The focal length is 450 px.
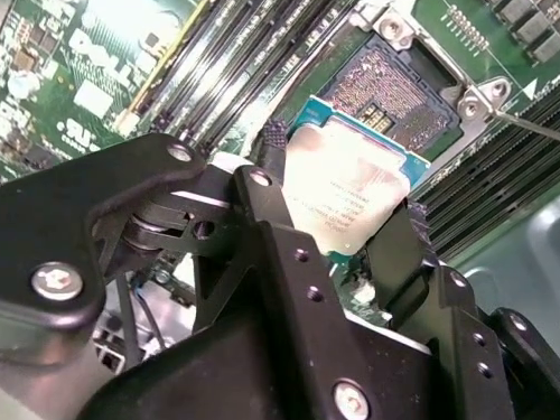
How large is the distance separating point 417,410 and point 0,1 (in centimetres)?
19.4

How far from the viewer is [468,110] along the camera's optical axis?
17.6 centimetres

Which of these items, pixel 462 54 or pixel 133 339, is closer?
pixel 462 54

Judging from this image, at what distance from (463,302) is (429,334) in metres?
0.02

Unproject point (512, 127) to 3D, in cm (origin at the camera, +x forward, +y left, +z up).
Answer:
(18.3, -9.8, 3.5)

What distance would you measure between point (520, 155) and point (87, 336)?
18.6 cm

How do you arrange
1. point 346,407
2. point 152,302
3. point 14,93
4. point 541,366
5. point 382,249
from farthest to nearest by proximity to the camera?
point 152,302 > point 14,93 > point 382,249 > point 541,366 > point 346,407

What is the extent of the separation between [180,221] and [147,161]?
1.5 centimetres

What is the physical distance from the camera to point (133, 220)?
0.322 feet

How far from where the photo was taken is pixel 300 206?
0.15 metres

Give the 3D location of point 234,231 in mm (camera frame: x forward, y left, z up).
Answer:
(108, 11, -5)

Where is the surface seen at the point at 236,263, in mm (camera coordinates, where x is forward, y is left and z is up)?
(95, 9, -11)

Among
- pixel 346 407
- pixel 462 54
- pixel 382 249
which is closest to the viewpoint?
pixel 346 407

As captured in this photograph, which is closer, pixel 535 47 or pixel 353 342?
pixel 353 342

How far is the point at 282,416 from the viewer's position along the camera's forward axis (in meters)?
0.06

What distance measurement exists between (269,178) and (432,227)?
126 millimetres

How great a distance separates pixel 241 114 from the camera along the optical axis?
188 millimetres

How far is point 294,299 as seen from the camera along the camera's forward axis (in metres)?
0.07

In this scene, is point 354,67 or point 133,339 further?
point 133,339

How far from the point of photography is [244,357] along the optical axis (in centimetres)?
6.8

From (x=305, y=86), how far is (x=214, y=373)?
0.14m

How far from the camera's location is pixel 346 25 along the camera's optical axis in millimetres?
166

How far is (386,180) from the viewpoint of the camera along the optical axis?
141 mm
